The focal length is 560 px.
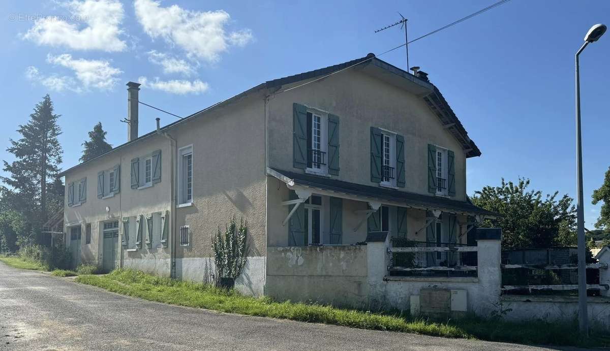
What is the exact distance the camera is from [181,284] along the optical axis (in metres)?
17.6

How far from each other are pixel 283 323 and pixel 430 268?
3.37m

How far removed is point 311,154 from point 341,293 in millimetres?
4766

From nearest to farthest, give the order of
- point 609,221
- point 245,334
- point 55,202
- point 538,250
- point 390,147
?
point 245,334
point 538,250
point 390,147
point 609,221
point 55,202

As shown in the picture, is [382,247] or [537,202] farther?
[537,202]

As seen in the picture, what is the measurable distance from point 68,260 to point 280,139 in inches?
677

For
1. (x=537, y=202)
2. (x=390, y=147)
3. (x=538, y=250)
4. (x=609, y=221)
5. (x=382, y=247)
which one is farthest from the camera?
(x=609, y=221)

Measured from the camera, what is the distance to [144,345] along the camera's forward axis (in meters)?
8.66

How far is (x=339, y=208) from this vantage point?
1655 centimetres

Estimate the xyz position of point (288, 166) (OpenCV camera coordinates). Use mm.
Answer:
(-443, -239, 15469)

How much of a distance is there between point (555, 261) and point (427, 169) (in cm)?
631

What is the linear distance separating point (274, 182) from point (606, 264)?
26.4 feet

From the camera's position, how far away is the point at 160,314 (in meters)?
12.4

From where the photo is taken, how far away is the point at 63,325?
10453 millimetres

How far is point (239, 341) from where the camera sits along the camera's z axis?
9195 mm

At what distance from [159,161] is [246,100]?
589 cm

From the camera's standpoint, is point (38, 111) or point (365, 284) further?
point (38, 111)

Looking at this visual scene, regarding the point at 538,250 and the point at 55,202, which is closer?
the point at 538,250

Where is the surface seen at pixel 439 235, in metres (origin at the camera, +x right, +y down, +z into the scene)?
(5.18, 2.32, 21.47)

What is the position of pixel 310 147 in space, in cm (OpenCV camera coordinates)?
(17, -84, 1648)

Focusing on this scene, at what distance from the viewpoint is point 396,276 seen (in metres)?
12.5

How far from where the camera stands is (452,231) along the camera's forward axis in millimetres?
21797

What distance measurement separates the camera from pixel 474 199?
29859 millimetres
